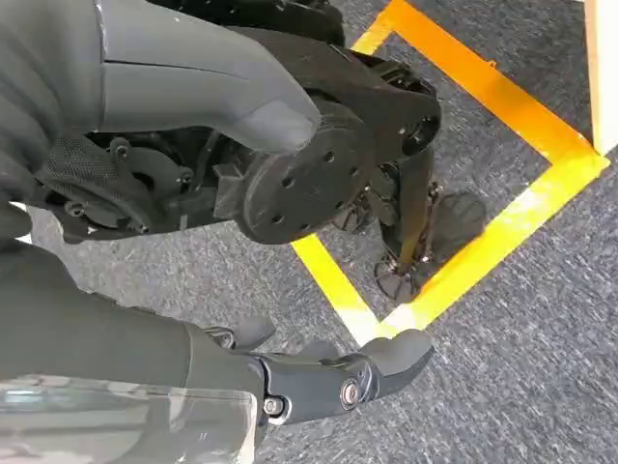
Query: From the camera, how far is the spot at (78, 212), in millimetres? Roughly is fine. Tell me briefly.
Result: Somewhere near 254 millimeters.
Query: The spot at (584, 354) is how far from the spot at (304, 43), in millimetres? Roughly is fine. Tell me briefly.
Result: They're about 609 millimeters apart.
Query: Compute the depth of the spot at (458, 206) in camera coordinates. Give it in millimetres. Roughly is fine. Tell me briefly.
Result: I'd estimate 761 millimeters.
Query: Has the spot at (304, 43) got more than 470 millimeters of space between it and the camera?
Result: No
Query: Report the point-to-point distance between the spot at (78, 212) and the spot at (395, 145). Give it in millimetres. Roughly is fine. Tell me briefly.
Result: Close to 287 millimeters.
